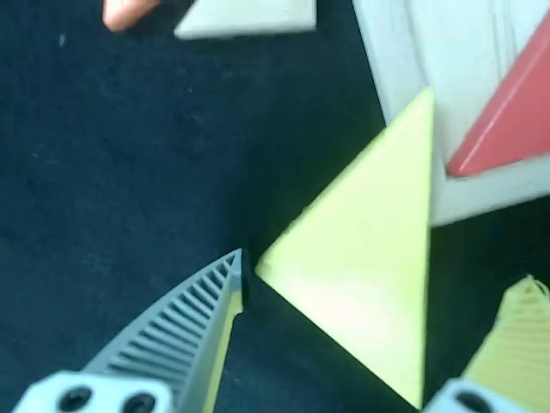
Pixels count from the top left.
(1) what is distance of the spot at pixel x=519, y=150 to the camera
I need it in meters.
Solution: about 0.099 m
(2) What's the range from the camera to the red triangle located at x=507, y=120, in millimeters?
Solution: about 97 mm
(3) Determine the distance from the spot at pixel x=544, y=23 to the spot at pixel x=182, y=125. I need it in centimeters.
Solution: about 9.5 cm
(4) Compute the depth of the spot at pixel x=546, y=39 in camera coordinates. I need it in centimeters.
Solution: about 9.1 cm
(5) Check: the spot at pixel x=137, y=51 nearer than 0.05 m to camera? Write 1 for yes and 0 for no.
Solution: 0
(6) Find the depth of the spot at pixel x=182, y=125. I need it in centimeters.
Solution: about 11.1 cm
